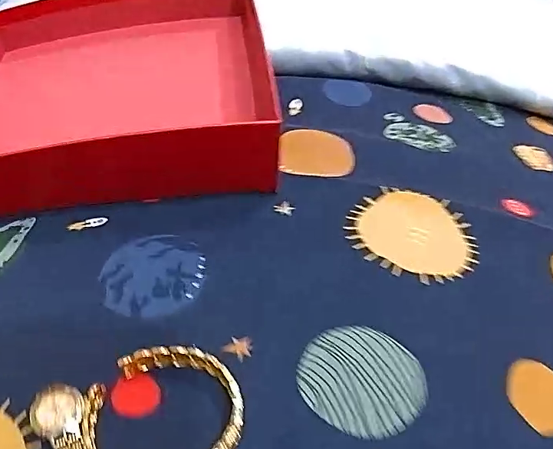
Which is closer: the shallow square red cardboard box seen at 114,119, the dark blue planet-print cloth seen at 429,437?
the dark blue planet-print cloth
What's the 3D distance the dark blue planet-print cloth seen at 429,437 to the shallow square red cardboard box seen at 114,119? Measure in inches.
11 inches
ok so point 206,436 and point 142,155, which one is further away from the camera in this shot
point 142,155
